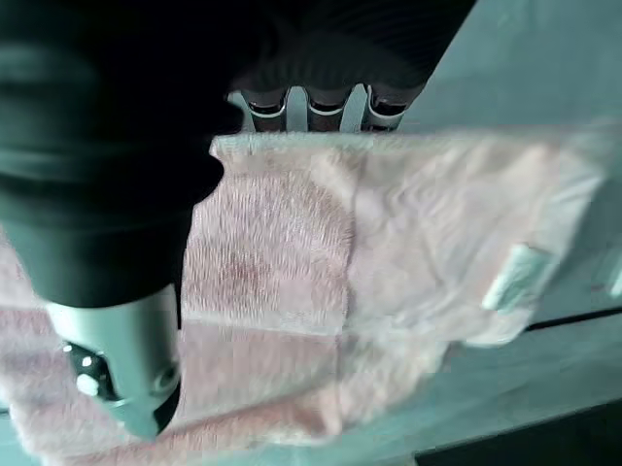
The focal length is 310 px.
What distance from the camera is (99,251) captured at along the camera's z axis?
0.056 metres

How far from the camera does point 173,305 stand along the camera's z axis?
0.076 metres

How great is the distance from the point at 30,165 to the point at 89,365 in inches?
1.72

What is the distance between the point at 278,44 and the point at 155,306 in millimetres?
64

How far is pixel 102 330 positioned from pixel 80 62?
0.049 metres

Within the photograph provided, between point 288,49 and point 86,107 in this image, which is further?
point 288,49

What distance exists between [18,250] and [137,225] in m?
0.027

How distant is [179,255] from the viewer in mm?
74

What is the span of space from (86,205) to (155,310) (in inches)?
1.12

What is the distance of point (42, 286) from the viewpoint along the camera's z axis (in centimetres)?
6.1

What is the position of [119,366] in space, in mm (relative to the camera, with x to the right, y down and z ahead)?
(-40, 27, 69)

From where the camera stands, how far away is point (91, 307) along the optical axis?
0.199 ft

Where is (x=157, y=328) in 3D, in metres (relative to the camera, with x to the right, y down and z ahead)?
(-0.032, 0.019, 0.072)

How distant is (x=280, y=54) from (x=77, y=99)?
1.81 inches

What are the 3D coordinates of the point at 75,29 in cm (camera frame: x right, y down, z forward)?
(-3.0, -3.0, 4.2)

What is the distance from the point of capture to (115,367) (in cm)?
6.9

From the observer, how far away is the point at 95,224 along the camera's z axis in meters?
0.052

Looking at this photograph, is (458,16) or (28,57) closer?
(28,57)

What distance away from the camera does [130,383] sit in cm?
7.3

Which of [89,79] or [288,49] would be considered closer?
[89,79]

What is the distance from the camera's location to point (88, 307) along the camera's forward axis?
0.199ft
